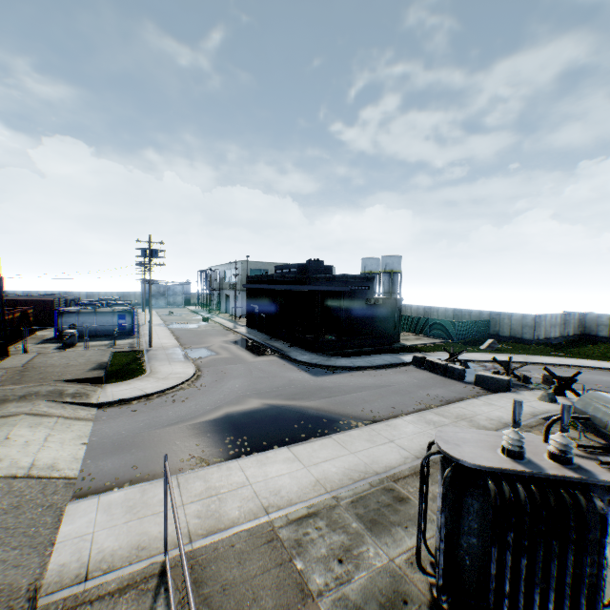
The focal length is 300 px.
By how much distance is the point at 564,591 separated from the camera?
178 inches

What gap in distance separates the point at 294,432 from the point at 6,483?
8835 millimetres

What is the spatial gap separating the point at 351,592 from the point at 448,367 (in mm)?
17867

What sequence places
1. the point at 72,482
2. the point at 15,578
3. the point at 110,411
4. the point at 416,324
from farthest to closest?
the point at 416,324 → the point at 110,411 → the point at 72,482 → the point at 15,578

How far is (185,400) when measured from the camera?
51.5 ft

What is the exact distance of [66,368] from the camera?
18484 mm

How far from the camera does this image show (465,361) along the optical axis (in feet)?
78.1

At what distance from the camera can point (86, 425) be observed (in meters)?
12.6

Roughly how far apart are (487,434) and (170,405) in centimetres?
1383

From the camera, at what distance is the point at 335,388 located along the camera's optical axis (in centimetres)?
1823

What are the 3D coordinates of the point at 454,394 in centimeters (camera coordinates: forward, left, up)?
(1778, -870, -520)

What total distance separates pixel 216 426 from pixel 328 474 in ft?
18.5

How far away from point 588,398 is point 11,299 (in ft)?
163

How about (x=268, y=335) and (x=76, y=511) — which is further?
(x=268, y=335)

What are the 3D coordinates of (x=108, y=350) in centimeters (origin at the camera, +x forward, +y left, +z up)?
(2367, 1528, -351)

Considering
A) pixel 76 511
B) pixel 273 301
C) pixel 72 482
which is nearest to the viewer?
pixel 76 511

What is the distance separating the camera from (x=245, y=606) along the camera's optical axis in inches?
218

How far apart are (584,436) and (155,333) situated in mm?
36764

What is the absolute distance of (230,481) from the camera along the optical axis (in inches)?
355

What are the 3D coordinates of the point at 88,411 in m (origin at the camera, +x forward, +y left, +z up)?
(13.88, 9.87, -4.84)

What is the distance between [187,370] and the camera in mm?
20531

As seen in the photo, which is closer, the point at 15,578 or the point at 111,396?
the point at 15,578

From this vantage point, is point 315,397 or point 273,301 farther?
point 273,301
